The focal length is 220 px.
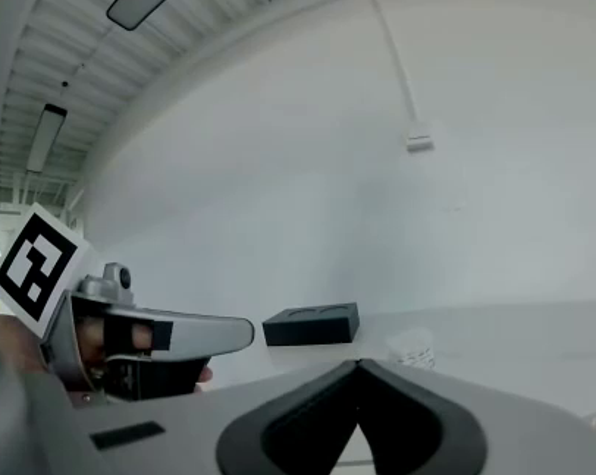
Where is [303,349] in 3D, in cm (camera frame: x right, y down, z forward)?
(0.4, 27.7, 51.8)

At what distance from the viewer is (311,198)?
79.3 centimetres

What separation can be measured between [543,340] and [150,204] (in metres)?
1.75

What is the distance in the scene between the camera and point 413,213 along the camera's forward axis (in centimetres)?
62.9

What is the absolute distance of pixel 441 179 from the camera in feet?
1.94

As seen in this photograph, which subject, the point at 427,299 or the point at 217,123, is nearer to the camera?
the point at 427,299

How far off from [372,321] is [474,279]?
352 millimetres

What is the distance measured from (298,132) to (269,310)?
69.8 cm

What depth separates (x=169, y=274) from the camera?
116.8 cm

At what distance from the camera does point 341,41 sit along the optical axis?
2.560ft

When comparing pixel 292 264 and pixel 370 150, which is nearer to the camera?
pixel 370 150

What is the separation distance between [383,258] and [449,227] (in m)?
0.23

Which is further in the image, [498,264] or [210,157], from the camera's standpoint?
[210,157]

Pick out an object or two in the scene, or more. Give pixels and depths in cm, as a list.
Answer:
- container (410,349): 25.9 cm

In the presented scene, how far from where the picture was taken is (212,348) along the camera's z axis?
138mm

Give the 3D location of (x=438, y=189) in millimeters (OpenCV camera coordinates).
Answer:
(430, -157, 594)

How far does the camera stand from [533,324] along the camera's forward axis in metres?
0.29

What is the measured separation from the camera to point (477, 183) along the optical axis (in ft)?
1.75
